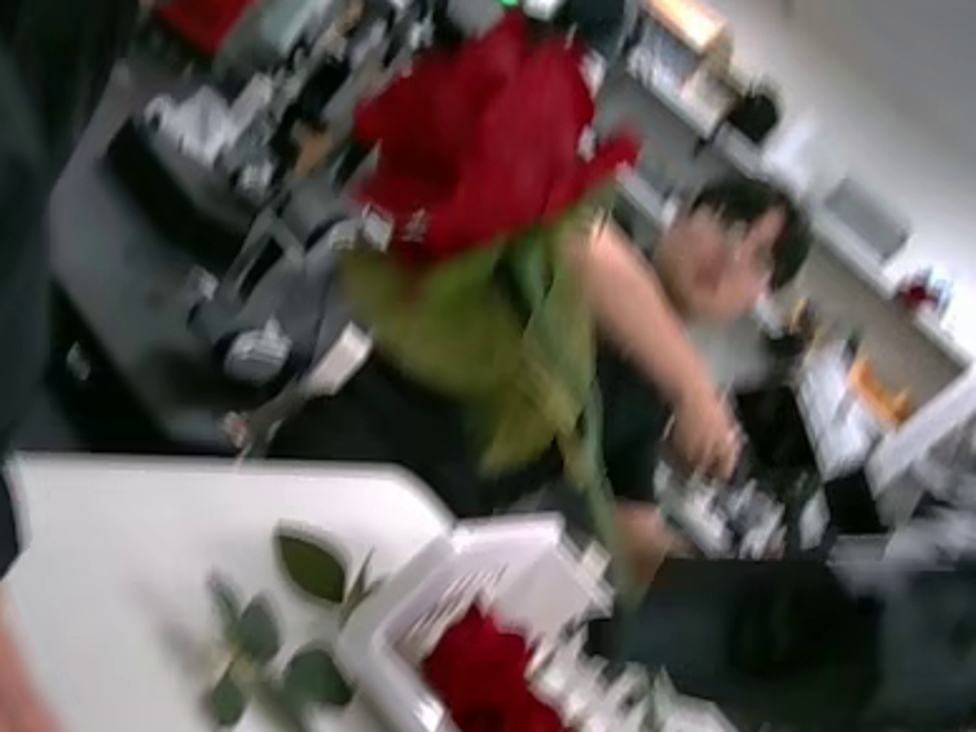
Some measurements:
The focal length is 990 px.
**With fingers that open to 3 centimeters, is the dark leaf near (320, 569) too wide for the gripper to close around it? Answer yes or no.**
yes

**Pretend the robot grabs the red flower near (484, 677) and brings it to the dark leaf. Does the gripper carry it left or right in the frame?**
left

